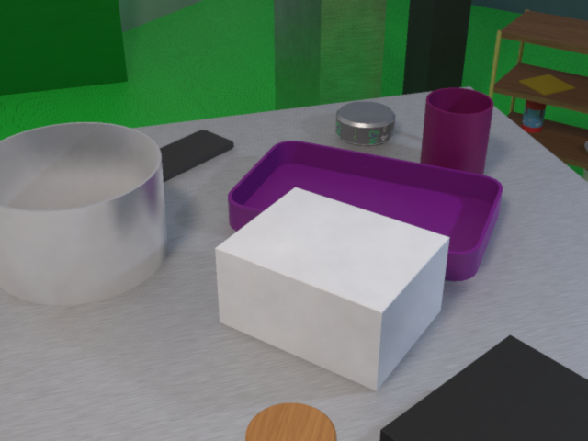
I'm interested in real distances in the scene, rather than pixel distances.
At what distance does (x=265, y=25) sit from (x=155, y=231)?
11.301 feet

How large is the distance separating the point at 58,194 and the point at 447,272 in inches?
18.50

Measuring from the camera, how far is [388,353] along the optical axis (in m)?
0.73

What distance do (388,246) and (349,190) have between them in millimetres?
273

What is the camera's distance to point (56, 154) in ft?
3.12

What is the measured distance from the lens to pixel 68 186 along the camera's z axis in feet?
3.20

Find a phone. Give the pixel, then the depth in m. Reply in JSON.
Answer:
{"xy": [192, 152], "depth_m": 1.108}

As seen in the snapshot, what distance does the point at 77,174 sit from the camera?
0.97 metres

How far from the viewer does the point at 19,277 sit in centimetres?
82.7

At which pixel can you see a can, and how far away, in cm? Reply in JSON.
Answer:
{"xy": [365, 123], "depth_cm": 112.5}

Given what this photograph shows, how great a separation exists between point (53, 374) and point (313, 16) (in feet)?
5.34

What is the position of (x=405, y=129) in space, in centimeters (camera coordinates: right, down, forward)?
(16.4, -13.4, 119.1)

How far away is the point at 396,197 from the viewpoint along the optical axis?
1.02 m

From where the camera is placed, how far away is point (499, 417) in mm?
630

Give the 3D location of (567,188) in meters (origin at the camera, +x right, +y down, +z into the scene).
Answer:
(0.352, -0.041, 1.042)

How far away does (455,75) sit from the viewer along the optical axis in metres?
2.75

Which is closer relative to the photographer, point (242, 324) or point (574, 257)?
point (242, 324)

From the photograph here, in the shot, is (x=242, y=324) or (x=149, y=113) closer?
(x=242, y=324)

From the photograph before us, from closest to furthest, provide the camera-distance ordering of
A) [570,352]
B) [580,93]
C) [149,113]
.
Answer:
[570,352], [580,93], [149,113]
